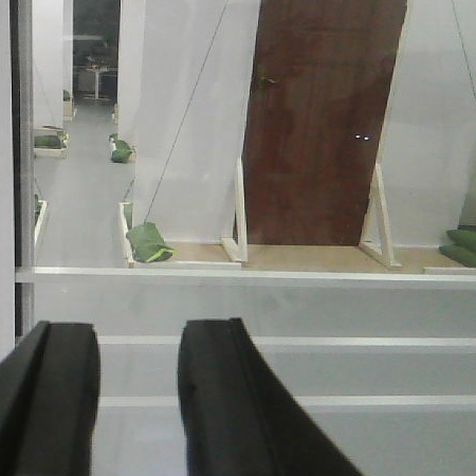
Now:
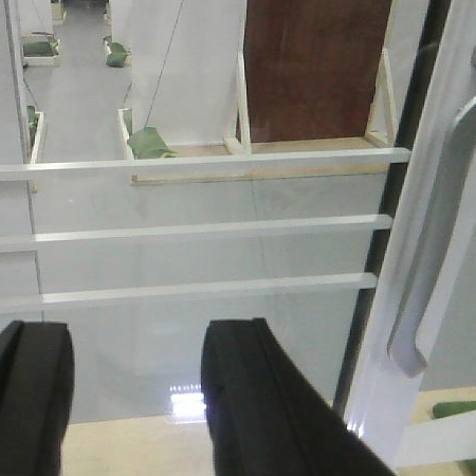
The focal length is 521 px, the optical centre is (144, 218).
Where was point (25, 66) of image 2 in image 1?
[34, 156]
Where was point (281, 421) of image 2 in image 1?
on the gripper
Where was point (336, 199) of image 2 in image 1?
[329, 309]
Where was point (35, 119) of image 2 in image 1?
[38, 207]
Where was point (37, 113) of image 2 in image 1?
[41, 202]
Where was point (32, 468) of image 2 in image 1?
on the gripper
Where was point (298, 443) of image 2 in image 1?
on the gripper
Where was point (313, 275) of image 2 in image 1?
[305, 385]
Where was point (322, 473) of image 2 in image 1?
on the gripper
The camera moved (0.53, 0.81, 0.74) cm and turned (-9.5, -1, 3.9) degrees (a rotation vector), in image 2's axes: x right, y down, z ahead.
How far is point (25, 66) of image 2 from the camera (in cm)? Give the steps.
Same point in image 1: (34, 156)
Lens distortion: small
With the camera's turn undone = (34, 156) rotated by (9.5, 1, -3.9) degrees = (33, 74)
Disparity in x = 33 - 25 = 8 px, too small to triangulate
Depth by eye ~ 44.4 cm
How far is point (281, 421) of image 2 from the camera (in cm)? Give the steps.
Same point in image 1: it moves with the camera, so can't triangulate
Depth by eye ~ 8.1 cm
